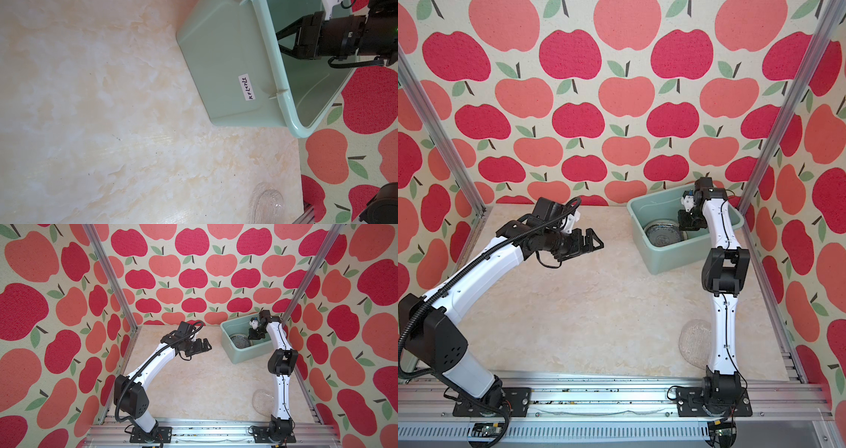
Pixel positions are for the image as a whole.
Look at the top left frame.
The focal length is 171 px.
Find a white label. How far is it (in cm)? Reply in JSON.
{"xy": [246, 87], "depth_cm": 25.9}
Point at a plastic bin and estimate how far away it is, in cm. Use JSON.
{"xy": [227, 66], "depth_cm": 26.7}
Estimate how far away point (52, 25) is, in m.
0.23
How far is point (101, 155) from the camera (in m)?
0.26
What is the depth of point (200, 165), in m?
0.36
